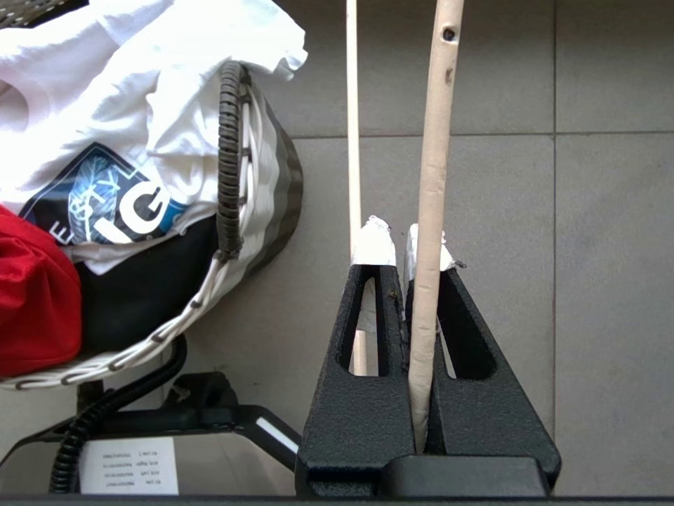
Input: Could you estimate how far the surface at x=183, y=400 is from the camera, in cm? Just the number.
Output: 58.1
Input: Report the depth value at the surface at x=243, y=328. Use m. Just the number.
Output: 0.701
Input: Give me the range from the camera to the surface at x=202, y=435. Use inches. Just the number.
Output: 17.9
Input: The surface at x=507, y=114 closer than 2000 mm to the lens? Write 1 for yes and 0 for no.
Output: 1
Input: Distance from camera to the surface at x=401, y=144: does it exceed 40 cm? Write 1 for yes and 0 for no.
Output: 1
